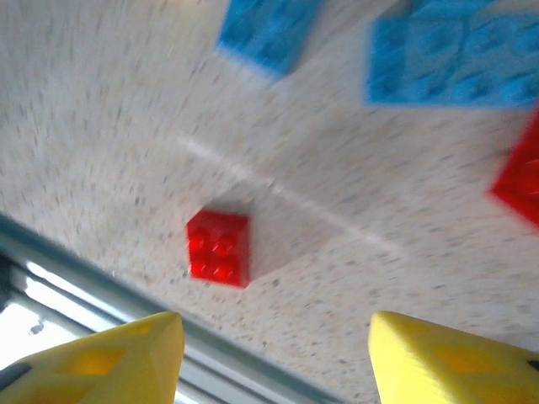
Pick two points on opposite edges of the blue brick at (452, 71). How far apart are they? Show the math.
Actual size ≈ 2.9 cm
Edge pixels: (452, 19), (452, 105)
Size in pixels = 105 − 19 = 86 px
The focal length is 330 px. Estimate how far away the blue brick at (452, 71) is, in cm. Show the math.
Distance from the camera = focal length × actual size / size in pixels = 330 × 2.9 / 86 = 11.1 cm
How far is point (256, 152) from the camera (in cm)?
17.4
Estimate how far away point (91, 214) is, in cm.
22.0
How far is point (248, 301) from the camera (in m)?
0.218
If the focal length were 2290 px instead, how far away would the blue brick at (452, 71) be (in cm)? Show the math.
Distance from the camera = focal length × actual size / size in pixels = 2290 × 2.9 / 86 = 77.2 cm
